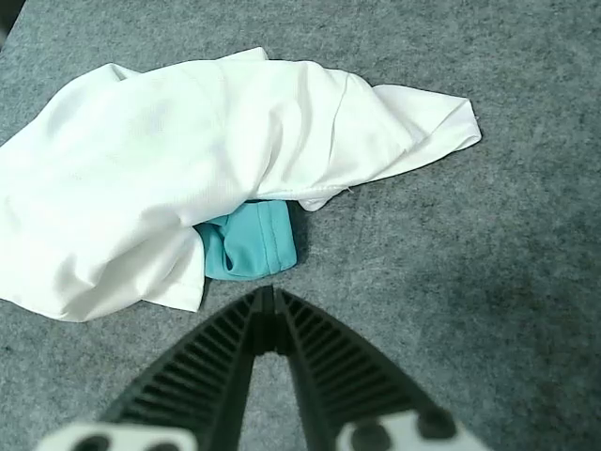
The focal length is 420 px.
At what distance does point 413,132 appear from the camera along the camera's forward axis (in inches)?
9.72

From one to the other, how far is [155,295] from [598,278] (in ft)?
0.815

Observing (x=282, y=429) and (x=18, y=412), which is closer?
(x=282, y=429)

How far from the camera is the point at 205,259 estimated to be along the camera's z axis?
26.2 cm

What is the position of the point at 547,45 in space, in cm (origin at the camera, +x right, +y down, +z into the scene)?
(15.2, -11.0, 25.8)

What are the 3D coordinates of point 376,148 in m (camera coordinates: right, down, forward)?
(0.045, -0.045, 0.245)

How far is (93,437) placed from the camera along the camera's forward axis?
73mm

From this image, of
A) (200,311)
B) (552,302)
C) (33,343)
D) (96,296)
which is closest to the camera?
(552,302)

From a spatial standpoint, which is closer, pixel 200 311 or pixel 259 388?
pixel 259 388

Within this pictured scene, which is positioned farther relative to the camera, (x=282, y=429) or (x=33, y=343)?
(x=33, y=343)

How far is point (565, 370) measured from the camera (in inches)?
8.13

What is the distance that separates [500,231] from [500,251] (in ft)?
0.037

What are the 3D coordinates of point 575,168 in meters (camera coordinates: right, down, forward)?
(0.151, -0.032, 0.233)

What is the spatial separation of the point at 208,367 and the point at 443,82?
0.788 feet

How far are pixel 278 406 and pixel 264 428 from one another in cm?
1.4

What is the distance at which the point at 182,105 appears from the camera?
0.856 feet

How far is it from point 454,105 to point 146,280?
21.2 centimetres

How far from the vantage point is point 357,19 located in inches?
11.82

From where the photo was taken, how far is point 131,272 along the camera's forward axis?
250 millimetres

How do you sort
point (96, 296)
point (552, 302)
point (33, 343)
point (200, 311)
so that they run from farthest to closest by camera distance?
point (33, 343) > point (200, 311) > point (96, 296) > point (552, 302)

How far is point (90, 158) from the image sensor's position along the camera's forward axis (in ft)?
0.810

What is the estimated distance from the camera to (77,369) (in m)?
0.277

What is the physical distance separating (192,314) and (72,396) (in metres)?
0.094
